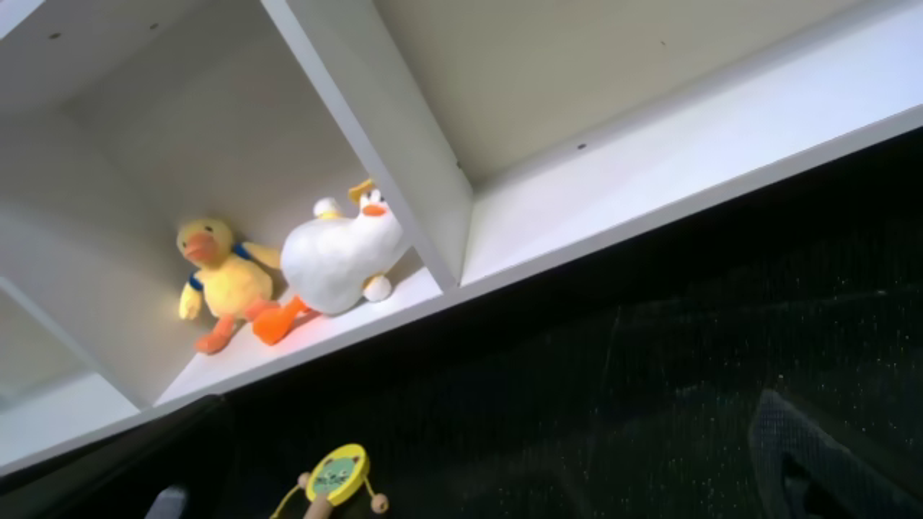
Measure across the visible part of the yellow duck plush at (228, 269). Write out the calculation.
Actual size ≈ 11.4 cm
Endpoints: (226, 225), (231, 335)
Size in the image = √((231 − 226)² + (335 − 225)²) = 110 px
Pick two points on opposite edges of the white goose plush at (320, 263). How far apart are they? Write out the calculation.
Actual size ≈ 7.5 cm
Endpoints: (304, 224), (341, 311)
Size in the image = √((341 − 304)² + (311 − 224)²) = 95 px
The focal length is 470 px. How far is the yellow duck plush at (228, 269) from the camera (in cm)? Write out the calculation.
Distance = focal length × actual size / size in the image = 470 × 11.4 / 110 = 48.7 cm
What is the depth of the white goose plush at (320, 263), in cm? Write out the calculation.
Distance = focal length × actual size / size in the image = 470 × 7.5 / 95 = 37.1 cm
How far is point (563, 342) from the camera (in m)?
0.365
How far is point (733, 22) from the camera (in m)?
0.411
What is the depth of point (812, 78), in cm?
32.7
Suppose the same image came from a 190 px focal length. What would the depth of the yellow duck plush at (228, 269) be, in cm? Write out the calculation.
Distance = focal length × actual size / size in the image = 190 × 11.4 / 110 = 19.7 cm
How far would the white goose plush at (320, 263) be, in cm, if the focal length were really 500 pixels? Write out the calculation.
Distance = focal length × actual size / size in the image = 500 × 7.5 / 95 = 39.5 cm
